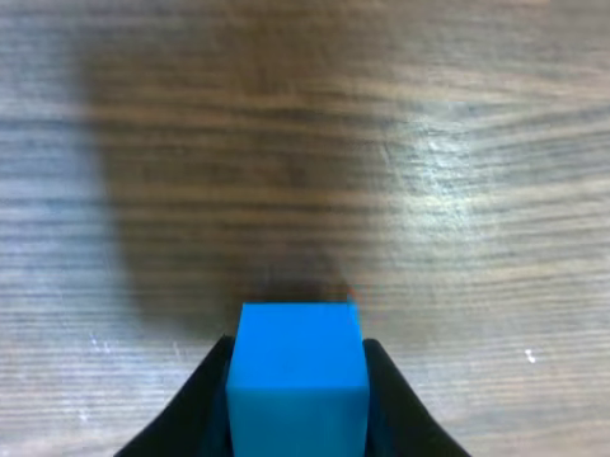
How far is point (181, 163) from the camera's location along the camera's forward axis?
8.4 centimetres

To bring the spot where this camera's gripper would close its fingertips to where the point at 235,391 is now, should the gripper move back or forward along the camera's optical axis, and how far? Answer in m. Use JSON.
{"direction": "back", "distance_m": 0.026}

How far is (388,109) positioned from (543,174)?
0.122 ft

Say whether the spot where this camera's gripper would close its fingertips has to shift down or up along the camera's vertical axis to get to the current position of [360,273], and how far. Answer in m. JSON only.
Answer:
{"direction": "up", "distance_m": 0.021}

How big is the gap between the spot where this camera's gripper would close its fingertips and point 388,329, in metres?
0.02

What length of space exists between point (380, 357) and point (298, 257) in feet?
0.09

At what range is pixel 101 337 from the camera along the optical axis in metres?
0.10

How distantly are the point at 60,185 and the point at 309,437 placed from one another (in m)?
0.07

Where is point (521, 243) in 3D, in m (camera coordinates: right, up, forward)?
(0.050, -0.003, 0.096)

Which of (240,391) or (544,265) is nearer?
(240,391)

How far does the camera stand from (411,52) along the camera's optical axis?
0.252ft

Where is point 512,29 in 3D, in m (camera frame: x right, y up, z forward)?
(0.038, 0.036, 0.076)

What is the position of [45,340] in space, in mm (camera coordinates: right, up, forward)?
(-66, -29, 104)

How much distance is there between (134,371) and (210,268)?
4.0 centimetres

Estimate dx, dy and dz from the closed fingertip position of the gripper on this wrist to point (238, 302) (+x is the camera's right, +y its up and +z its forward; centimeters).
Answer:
(-1.6, 1.4, 0.2)

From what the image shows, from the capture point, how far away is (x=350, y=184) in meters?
0.09

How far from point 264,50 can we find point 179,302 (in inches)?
2.39

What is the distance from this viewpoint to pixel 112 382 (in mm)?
112

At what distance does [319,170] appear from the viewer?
86 millimetres

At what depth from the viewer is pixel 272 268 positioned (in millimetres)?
97

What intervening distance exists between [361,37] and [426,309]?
6.5 centimetres

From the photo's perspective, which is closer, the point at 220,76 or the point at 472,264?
the point at 220,76

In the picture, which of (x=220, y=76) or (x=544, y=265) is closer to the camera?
(x=220, y=76)

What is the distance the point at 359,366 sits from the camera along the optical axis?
3.09 inches

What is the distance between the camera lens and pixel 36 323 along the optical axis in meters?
0.10
